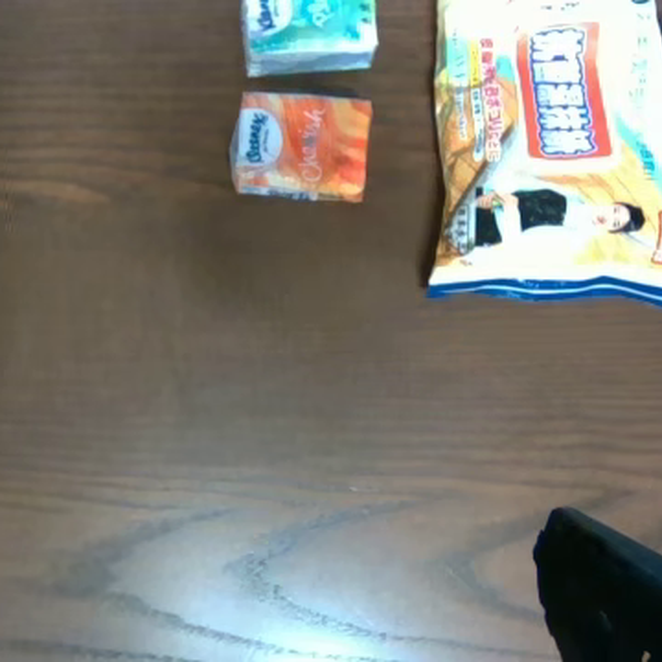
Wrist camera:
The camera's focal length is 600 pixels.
Along the horizontal axis, is the end effector left of the mint-green packet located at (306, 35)? True or false?
true
Would the fingertips end up beyond the mint-green packet if the gripper moved forward exactly 14 cm? True or false?
false
